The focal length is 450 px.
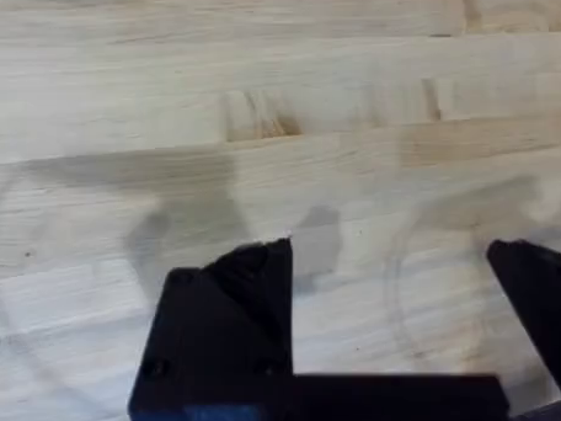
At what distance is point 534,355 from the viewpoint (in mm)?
535

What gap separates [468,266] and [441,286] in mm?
41

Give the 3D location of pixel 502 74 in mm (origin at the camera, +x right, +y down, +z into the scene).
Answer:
(254, -155, 509)

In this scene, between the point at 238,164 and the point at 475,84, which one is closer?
the point at 238,164

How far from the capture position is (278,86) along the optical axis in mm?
430

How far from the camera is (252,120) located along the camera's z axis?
424 mm

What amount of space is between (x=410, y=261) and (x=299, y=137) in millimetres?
180

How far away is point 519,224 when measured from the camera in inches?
20.56

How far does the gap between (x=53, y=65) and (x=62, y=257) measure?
0.521ft

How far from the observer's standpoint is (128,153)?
393 millimetres

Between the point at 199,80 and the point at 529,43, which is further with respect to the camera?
the point at 529,43

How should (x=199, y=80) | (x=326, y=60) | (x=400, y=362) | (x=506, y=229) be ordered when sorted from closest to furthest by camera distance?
(x=199, y=80)
(x=326, y=60)
(x=400, y=362)
(x=506, y=229)

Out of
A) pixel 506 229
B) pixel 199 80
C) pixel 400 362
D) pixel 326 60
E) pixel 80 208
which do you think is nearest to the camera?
pixel 80 208

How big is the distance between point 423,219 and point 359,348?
0.154 meters

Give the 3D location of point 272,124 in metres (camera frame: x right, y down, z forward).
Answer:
(-0.007, -0.082, 0.430)

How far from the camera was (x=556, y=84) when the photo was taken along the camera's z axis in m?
0.533

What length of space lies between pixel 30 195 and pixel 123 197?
72 millimetres

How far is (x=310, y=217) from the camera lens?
0.445 meters

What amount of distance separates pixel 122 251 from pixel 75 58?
0.166 m

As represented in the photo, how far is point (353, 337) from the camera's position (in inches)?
18.19

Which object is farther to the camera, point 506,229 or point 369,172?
point 506,229

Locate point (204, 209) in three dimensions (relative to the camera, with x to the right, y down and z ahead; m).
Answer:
(-0.069, 0.000, 0.413)

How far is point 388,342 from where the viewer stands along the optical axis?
474 millimetres
